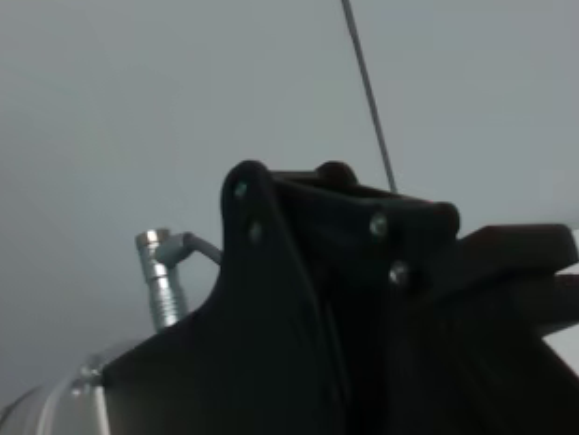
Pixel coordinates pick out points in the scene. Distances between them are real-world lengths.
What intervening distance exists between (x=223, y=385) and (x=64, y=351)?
0.624 meters

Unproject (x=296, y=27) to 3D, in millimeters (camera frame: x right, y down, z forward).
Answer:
(4, -123, 726)

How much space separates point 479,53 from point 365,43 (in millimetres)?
75

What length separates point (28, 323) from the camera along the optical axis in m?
0.823

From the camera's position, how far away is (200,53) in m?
0.736

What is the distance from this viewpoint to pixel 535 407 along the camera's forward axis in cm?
17.1

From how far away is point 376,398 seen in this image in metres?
0.193

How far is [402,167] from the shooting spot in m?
0.764

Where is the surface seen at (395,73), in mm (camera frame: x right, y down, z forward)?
(69, -95, 737)

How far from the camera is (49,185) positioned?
2.554 ft

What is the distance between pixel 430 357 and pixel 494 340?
1.1 cm

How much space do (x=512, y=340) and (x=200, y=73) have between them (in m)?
0.586

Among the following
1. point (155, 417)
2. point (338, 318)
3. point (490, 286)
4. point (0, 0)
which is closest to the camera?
point (490, 286)

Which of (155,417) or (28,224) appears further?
(28,224)

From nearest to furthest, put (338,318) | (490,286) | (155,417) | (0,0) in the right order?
(490,286) < (338,318) < (155,417) < (0,0)

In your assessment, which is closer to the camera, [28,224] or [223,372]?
[223,372]

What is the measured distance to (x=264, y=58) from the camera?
0.736 metres

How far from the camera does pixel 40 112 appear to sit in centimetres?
75.7

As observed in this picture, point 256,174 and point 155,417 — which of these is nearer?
point 256,174

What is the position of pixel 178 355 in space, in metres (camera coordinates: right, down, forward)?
(-0.023, 0.029, 0.242)

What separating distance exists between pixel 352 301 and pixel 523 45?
56.1 cm

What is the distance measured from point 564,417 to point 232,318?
0.248 ft

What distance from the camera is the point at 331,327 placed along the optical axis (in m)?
0.201
